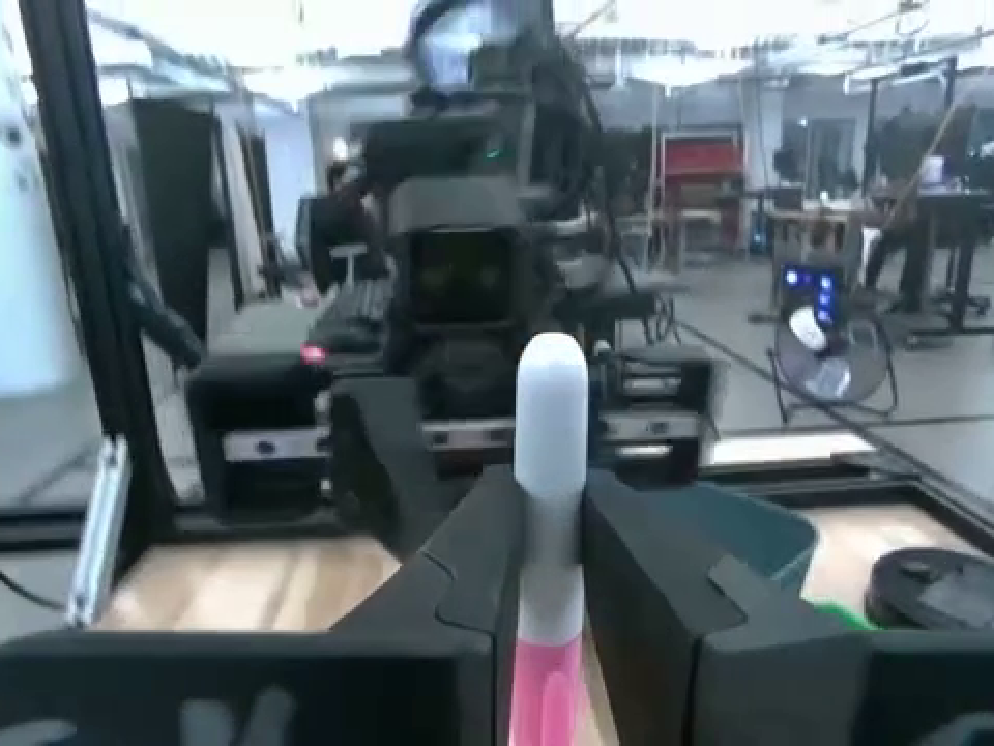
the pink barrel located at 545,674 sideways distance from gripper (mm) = left by 1
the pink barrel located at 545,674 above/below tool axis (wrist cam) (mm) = down by 23
